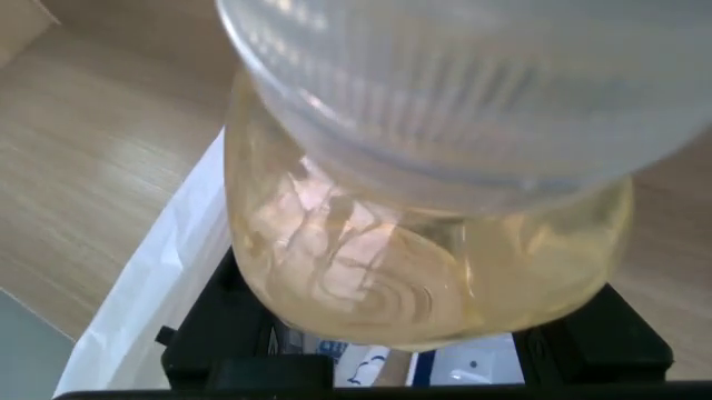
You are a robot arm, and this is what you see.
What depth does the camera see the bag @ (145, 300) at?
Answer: 22.5 cm
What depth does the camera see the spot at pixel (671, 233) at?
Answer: 30.4 cm
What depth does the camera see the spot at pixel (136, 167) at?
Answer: 39.6 cm
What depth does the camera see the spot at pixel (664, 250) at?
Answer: 29.8 cm
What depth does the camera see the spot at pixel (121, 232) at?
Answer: 35.8 cm
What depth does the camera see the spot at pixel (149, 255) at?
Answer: 24.1 cm
